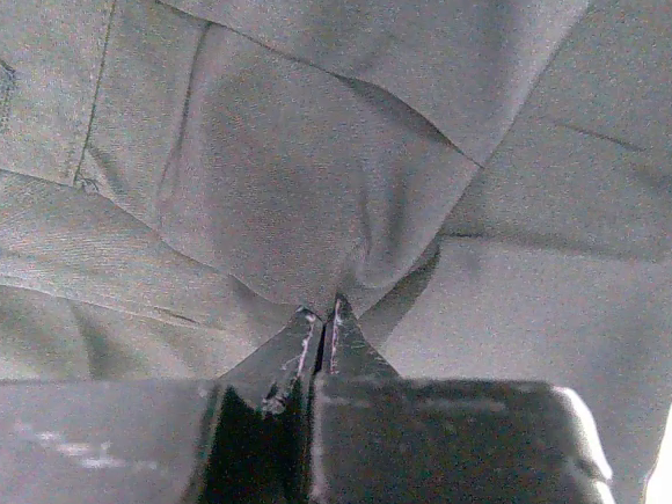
<question>Is pixel (486,74) nearer to the point the photo was taken from than pixel (103,322)?</question>
<answer>Yes</answer>
<question>How much distance lies between the black shirt located at (324,185) and pixel (269,238), point to point (centimeters)? Leave out the unit.</question>
<answer>2.5</answer>
<question>What's the distance to pixel (134,275) from the camera position (centimeters)? Leave out the unit.</question>
<answer>15.8</answer>
<question>Between pixel (103,322) and pixel (527,286), how far is it (centimeters)? Leave out the unit.</question>
<answer>15.5</answer>
<question>Any idea how far pixel (404,106) is from pixel (486,74) (centimeters)? Leave out the unit.</question>
<answer>2.6</answer>
<question>Report the depth value at the black shirt located at (324,185). I need it in centimeters. Leave out the unit.</question>
<answer>14.7</answer>
